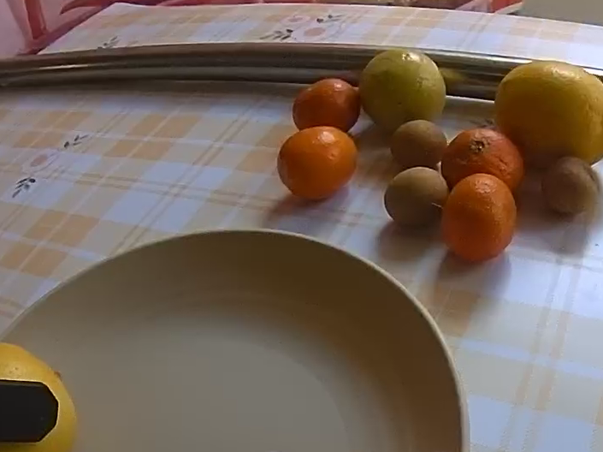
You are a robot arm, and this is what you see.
<question>How wide is the tangerine seen at (317, 157) from the gripper's point of view?
(A) 7.3 cm (B) 3.9 cm (C) 2.1 cm</question>
<answer>(B)</answer>
<question>camera to the plate seen at (203, 355) distance pls
(A) 50.1 cm (B) 25.0 cm</question>
<answer>(B)</answer>
<question>Depth reading at the lemon seen at (555, 111)?
(A) 15.1 cm (B) 27.3 cm</question>
<answer>(B)</answer>
